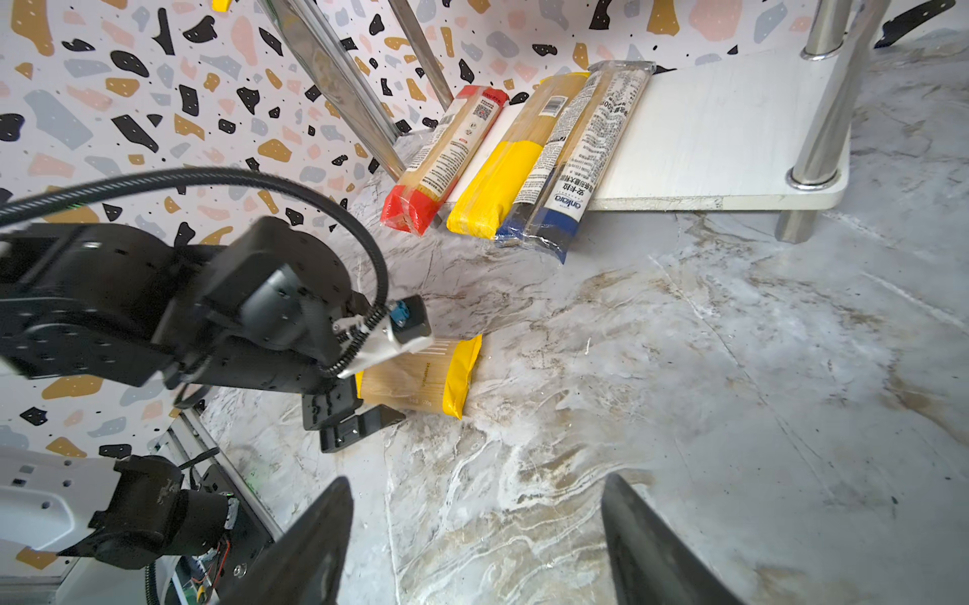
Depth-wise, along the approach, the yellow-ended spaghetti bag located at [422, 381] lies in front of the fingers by twenty-four centimetres.
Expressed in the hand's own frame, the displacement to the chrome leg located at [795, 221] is twenty-eight centimetres to the right, one centimetre up and twenty-two centimetres forward.
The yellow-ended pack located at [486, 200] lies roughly thirty-four centimetres from the fingertips.
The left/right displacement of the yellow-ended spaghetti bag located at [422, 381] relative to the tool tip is six centimetres to the left.
